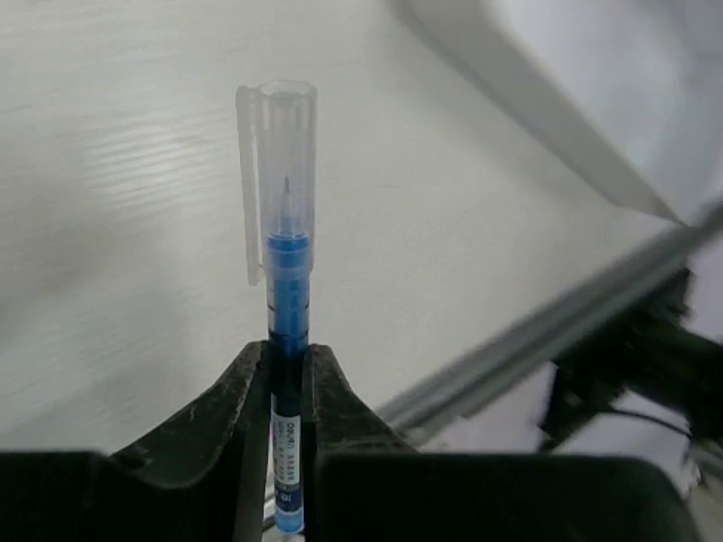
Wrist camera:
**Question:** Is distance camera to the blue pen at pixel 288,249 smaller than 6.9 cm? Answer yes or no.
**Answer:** No

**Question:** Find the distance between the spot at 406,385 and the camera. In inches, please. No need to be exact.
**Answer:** Approximately 12 in

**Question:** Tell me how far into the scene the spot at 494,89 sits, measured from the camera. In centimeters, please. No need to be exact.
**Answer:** Approximately 26 cm

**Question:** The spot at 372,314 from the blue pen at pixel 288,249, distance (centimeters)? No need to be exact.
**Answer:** Approximately 15 cm

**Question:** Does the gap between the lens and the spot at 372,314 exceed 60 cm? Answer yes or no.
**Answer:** No

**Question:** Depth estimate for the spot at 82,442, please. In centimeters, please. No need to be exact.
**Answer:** Approximately 19 cm

